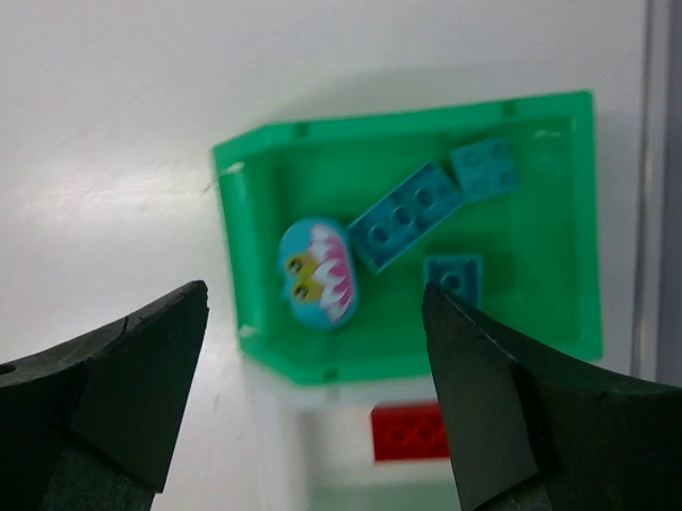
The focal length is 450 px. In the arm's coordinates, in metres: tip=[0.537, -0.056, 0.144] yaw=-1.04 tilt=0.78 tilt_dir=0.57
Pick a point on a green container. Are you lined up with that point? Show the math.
Green container: pixel (286, 172)
Spot straight below the gripper: (328, 255)
Error right in the picture ≈ -0.027 m
Error up in the picture ≈ 0.046 m
Picture right, in the arm's axes = (cos(yaw), sin(yaw)) = (cos(-1.04), sin(-1.04)) = (0.506, -0.862)
Picture up, in the arm's axes = (-sin(yaw), cos(yaw)) = (0.862, 0.506)
Move = error right × picture right + error up × picture up = -0.027 × (0.506, -0.862) + 0.046 × (0.862, 0.506) = (0.026, 0.047) m
New position = tip + move = (0.537, -0.056) + (0.026, 0.047) = (0.563, -0.009) m
Distance to move = √(0.026² + 0.047²) = 0.054 m
Lined up (within 0.02 m)? 0.054 ≥ 0.02, so no
